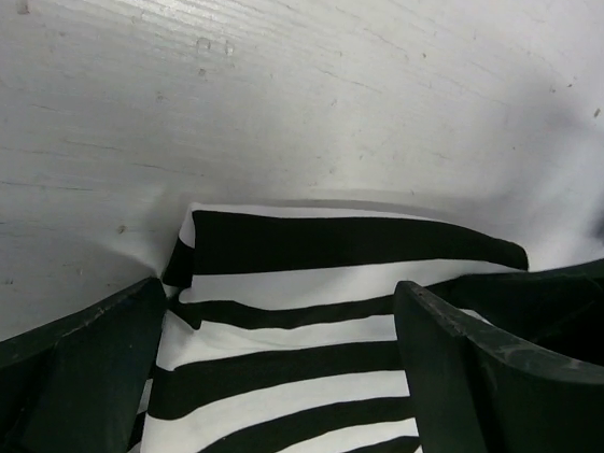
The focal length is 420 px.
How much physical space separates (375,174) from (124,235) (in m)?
0.11

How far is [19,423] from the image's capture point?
0.234ft

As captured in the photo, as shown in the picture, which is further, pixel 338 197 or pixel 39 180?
pixel 338 197

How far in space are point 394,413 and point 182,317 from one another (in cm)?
18.3

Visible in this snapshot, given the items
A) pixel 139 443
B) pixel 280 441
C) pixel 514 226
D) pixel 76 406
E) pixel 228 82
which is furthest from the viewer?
pixel 514 226

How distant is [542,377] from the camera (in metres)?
0.06

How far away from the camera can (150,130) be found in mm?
120

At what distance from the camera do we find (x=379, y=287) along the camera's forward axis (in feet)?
0.64

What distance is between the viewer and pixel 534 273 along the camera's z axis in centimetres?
23.5

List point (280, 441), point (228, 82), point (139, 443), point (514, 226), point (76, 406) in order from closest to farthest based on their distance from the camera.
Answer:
point (76, 406)
point (228, 82)
point (139, 443)
point (280, 441)
point (514, 226)

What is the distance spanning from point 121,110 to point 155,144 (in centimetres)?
1.4

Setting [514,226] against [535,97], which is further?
[514,226]

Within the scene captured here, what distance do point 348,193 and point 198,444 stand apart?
0.419 feet

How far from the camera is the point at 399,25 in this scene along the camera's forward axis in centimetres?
15.1

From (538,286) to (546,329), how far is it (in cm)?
3.2

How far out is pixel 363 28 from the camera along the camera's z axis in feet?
0.47

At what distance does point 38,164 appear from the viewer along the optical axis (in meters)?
0.11

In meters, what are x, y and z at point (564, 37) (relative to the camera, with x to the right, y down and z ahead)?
(0.129, -0.093, 0.212)

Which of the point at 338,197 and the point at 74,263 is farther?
the point at 338,197

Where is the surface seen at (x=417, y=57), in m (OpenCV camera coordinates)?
(0.044, -0.064, 0.164)

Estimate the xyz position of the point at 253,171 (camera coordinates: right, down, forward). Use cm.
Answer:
(-1.7, -1.9, 14.8)

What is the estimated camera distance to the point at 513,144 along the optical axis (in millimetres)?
238
